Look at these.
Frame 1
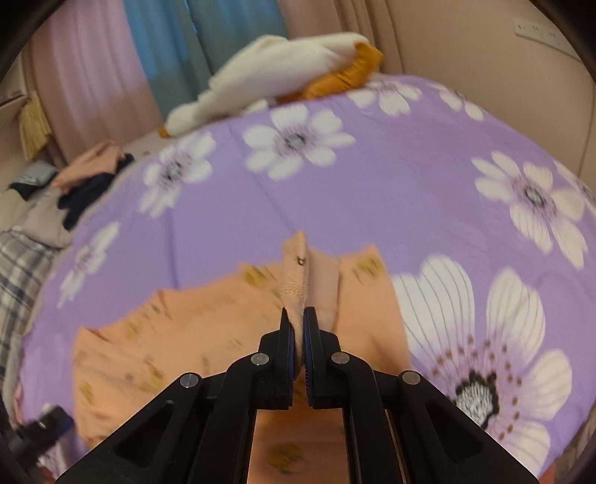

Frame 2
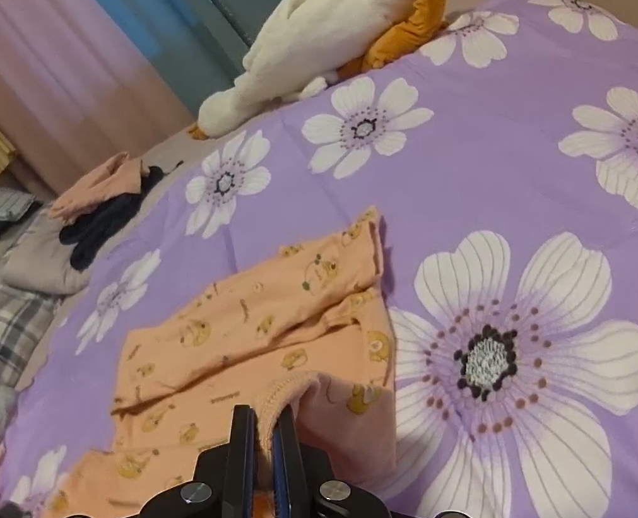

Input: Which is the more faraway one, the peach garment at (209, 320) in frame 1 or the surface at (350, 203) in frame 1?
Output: It would be the surface at (350, 203) in frame 1.
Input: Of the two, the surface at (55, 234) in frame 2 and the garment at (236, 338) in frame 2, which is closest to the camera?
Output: The garment at (236, 338) in frame 2 sits closer.
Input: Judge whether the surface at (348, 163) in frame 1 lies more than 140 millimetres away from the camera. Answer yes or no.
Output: yes
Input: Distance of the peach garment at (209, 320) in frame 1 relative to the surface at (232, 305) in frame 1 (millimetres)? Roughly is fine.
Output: About 27 millimetres apart.
